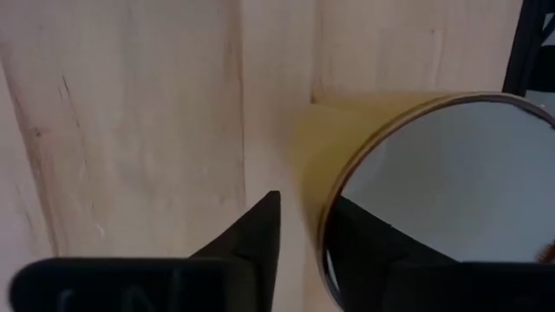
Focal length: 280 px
Could you estimate how far the spot at pixel (174, 94) is from the camera, in inches?
Answer: about 7.5 inches
Which sits in front relative to the camera, the spot at pixel (375, 55) or the spot at pixel (303, 256)?
Answer: the spot at pixel (375, 55)
Looking at this photo, is the spot at pixel (355, 248) or the spot at pixel (35, 218) farther from where the picture was taken?
Answer: the spot at pixel (35, 218)
What's the camera depth reading for the spot at pixel (164, 223), in inches?
Answer: about 8.4 inches
What's the camera's distance to the spot at pixel (282, 70), in inches?
Answer: about 8.0 inches
What's the as-the-crow-flies distance from the spot at pixel (355, 248) to the spot at pixel (174, 94), in inches?
Answer: about 6.4 inches
